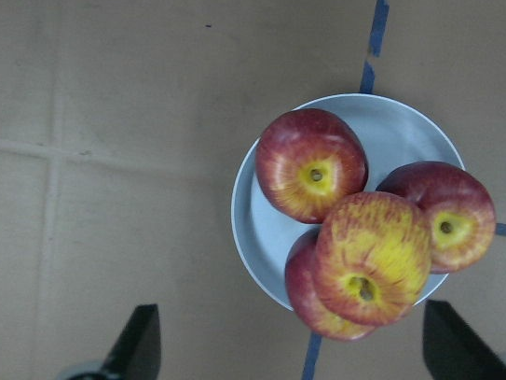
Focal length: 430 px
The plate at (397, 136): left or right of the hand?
Right
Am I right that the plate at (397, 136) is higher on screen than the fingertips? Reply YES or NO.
YES
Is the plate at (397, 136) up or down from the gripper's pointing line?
Up
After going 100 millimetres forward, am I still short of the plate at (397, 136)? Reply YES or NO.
YES
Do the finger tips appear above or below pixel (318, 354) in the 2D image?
Above
